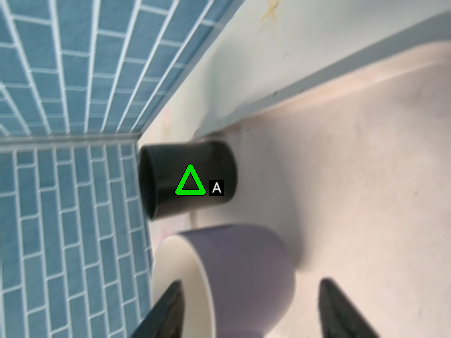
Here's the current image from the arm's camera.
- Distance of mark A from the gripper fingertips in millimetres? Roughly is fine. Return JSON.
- {"result_mm": 180}
